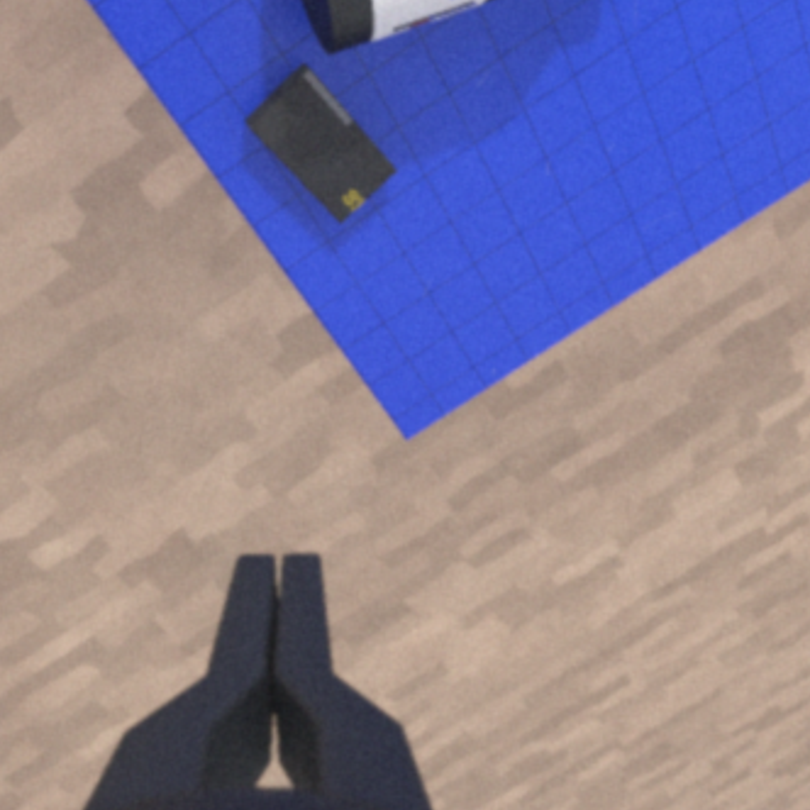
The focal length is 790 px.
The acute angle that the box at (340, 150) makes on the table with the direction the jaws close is 50°.
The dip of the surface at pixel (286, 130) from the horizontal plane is 0°.
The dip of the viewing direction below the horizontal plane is 53°.
